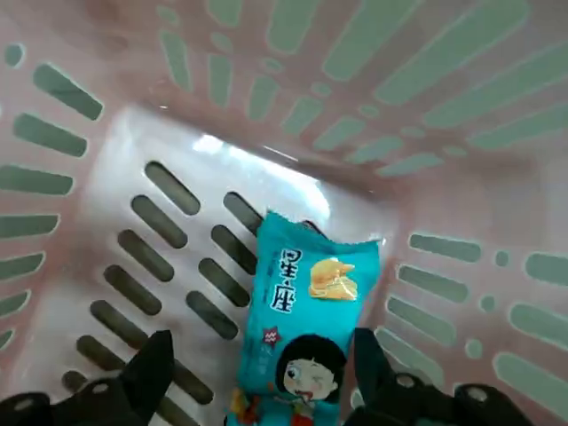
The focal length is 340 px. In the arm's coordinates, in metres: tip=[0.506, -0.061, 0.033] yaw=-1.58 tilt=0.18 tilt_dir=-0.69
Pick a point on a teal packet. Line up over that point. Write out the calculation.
Teal packet: at (306, 333)
Spot straight below the gripper: (266, 334)
Offset right in the picture ≈ 0.018 m
Offset up in the picture ≈ 0.000 m
Picture right, in the arm's axes = (cos(yaw), sin(yaw)) = (cos(-1.58), sin(-1.58)) = (-0.009, -1.000)
Picture up, in the arm's axes = (-sin(yaw), cos(yaw)) = (1.000, -0.009)
Move = offset right * picture right + offset up * picture up = 0.018 * (-0.009, -1.000) + 0.000 * (1.000, -0.009) = (0.000, -0.018) m
Target = tip + move = (0.506, -0.061) + (0.000, -0.018) = (0.506, -0.079) m
Length of the move = sqrt(0.000^2 + (-0.018)^2) = 0.018 m
Lined up to begin with (within 0.02 m)? 0.018 < 0.02, so yes
